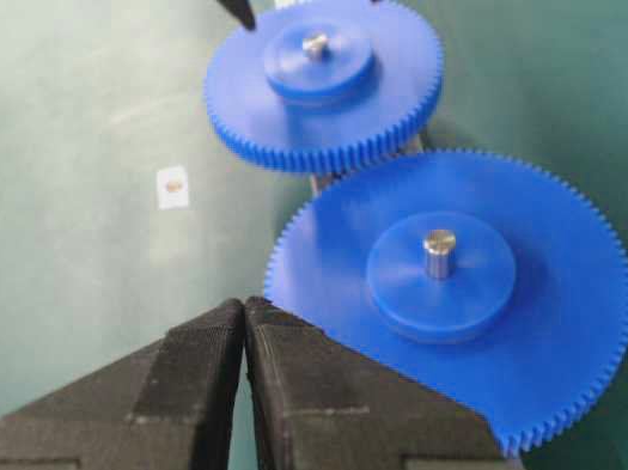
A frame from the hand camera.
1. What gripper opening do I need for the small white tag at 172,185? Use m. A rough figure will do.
Roughly 0.02 m.
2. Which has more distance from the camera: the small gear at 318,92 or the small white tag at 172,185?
Looks like the small white tag.
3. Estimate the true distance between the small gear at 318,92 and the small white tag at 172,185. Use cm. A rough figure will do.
It comes to 12 cm.
